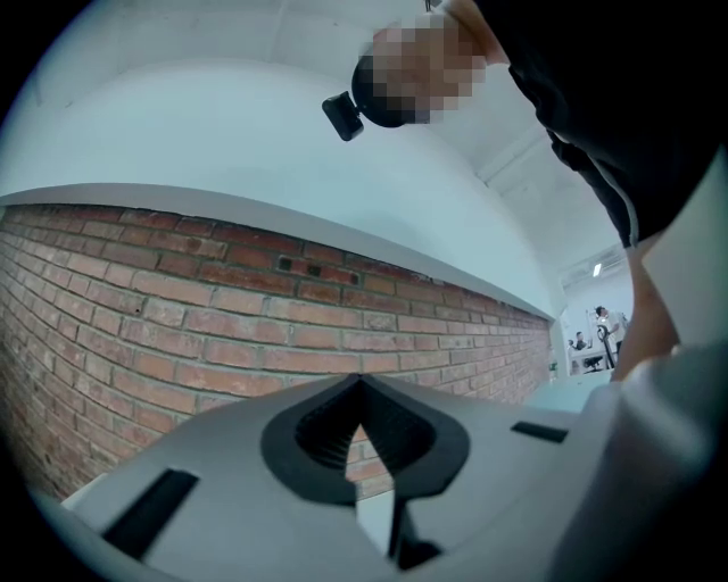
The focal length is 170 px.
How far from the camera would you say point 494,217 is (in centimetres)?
103.2

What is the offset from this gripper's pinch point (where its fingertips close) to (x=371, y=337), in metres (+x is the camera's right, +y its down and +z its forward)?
(0.017, 0.071, 0.342)

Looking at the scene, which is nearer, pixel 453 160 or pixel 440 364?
pixel 440 364

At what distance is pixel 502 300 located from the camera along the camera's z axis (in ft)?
2.65

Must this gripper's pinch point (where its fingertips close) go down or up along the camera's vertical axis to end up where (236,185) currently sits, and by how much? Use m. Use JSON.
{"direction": "up", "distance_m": 0.263}

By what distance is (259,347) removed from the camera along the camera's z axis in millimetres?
326

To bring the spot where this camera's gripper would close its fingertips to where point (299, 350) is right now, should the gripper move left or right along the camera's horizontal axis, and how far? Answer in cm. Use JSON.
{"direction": "left", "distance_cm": 14.8}

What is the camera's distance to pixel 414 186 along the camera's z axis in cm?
56.1

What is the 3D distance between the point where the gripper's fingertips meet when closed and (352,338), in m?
0.33

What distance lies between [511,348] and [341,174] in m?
1.26

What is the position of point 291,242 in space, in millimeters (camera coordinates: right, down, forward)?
(-189, -131, 432)

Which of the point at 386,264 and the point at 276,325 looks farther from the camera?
the point at 386,264

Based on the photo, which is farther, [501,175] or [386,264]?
[501,175]

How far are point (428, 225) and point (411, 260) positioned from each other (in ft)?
0.46

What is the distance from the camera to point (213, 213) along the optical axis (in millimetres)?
290

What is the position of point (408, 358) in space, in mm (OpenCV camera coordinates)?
(140, 202, 483)

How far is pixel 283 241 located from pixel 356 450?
1.862 feet

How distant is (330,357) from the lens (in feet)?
1.27

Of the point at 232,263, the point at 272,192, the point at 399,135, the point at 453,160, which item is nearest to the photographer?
the point at 272,192

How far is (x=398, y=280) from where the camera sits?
560mm

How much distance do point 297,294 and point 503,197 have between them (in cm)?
289.2

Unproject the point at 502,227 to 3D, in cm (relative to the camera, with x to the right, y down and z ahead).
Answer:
(108.8, -49.3, 106.8)

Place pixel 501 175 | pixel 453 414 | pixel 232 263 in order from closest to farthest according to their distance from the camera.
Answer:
pixel 453 414 < pixel 232 263 < pixel 501 175

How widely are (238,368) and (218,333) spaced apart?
0.09 metres

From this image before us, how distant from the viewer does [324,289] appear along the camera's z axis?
43.5 centimetres

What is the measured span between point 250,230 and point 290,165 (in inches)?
7.58

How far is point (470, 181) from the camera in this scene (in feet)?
3.55
